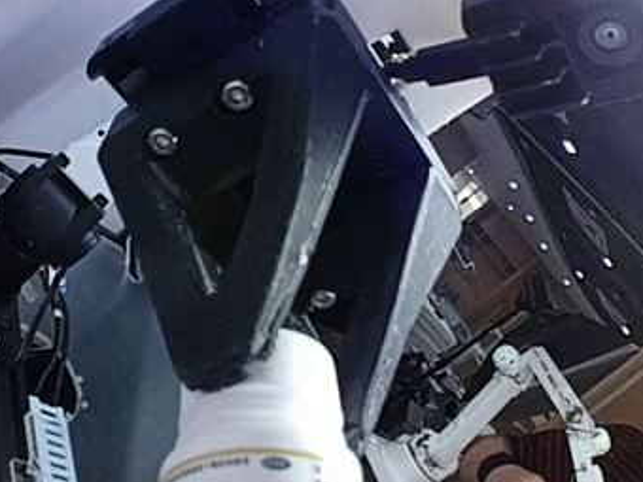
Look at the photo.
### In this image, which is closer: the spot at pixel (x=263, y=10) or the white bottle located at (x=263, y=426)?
The white bottle located at (x=263, y=426)

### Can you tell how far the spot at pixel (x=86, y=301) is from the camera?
About 69.0 cm

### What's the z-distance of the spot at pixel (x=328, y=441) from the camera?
About 9.6 cm

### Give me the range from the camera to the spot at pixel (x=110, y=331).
About 69.5 cm

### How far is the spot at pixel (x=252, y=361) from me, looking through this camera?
About 10.3 cm

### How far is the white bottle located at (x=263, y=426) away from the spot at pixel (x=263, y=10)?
About 10.0 cm

